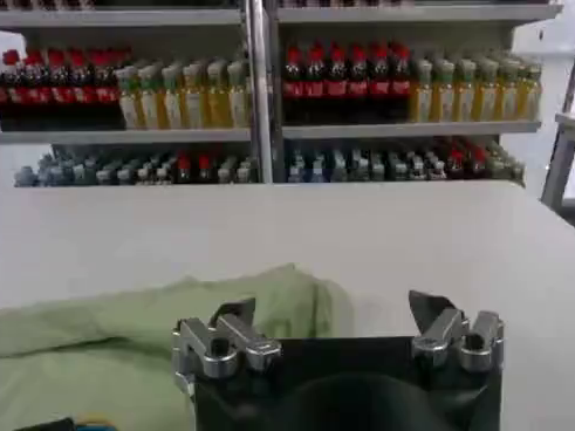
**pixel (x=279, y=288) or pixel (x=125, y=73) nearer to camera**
pixel (x=279, y=288)

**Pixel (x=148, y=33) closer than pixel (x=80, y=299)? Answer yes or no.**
no

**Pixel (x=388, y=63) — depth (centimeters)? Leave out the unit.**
127

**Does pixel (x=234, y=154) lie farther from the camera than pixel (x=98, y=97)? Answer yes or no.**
yes

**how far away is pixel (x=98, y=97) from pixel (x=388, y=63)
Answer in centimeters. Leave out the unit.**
97

